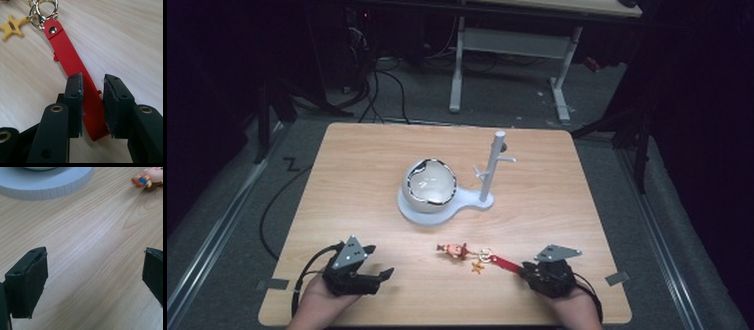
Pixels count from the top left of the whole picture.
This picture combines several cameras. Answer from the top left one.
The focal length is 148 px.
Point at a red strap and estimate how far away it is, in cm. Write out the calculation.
Position in the image: (72, 61)
Endpoints: (50, 18), (105, 136)
Apparent span = √((105 − 50)² + (136 − 18)²) = 130 px
Physical span ≈ 9.1 cm
Depth = focal length × physical span / apparent span = 148 × 9.1 / 130 = 10.4 cm
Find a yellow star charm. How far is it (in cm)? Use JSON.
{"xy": [12, 26], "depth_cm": 14.3}
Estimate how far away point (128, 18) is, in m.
0.142
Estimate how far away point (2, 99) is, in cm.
11.8
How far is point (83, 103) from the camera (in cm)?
9.4
